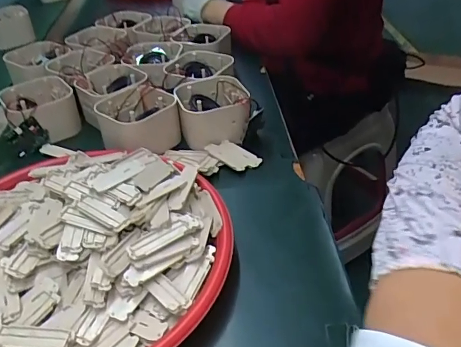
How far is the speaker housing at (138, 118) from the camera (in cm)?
58.1
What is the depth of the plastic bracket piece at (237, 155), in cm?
54.7
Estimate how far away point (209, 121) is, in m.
0.561
